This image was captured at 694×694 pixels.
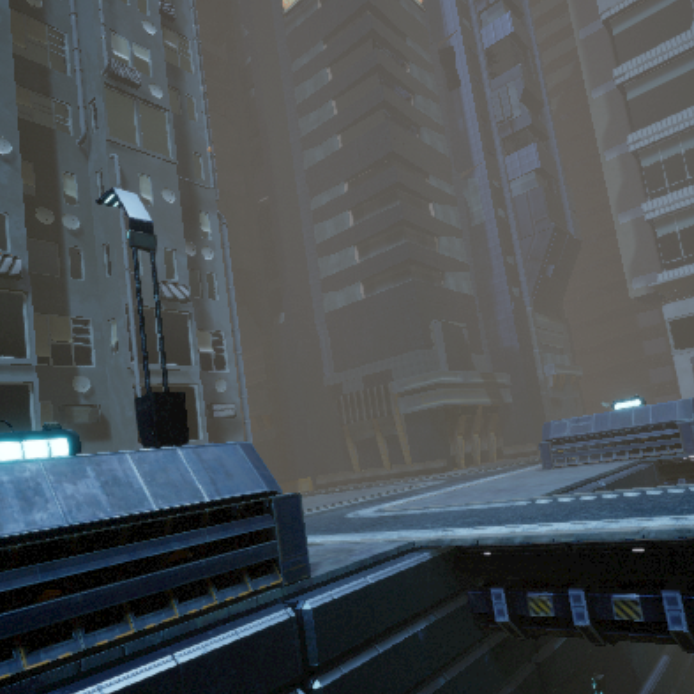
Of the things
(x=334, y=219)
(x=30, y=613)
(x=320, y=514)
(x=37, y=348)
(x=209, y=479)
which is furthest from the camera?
(x=334, y=219)

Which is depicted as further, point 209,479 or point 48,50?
point 48,50

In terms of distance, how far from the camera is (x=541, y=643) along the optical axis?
430 inches

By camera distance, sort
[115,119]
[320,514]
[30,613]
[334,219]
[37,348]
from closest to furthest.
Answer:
[30,613] < [320,514] < [37,348] < [115,119] < [334,219]

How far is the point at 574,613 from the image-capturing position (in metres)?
8.00

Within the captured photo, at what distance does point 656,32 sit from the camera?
4612cm

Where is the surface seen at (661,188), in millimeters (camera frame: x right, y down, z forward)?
(25514, -12769, 44824)

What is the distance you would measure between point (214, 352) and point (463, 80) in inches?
1388

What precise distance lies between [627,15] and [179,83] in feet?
131

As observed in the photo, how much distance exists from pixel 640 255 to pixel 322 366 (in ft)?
95.5

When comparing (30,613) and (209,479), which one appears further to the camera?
(209,479)

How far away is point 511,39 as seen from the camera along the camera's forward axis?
49.5 meters

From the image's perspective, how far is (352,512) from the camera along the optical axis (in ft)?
55.6

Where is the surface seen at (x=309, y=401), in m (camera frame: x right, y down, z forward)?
(-2.63, 4.18, 42.07)

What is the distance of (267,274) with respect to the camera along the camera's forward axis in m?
45.2

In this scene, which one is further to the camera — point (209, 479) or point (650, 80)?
point (650, 80)

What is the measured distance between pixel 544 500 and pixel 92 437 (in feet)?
54.0

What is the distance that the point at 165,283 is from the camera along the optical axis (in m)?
23.0

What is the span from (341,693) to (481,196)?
44299 millimetres

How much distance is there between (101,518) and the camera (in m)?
5.96

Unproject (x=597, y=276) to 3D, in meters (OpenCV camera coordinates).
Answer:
(27.76, -7.67, 60.96)

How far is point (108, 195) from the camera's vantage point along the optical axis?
10.7m

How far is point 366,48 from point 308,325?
2138 centimetres
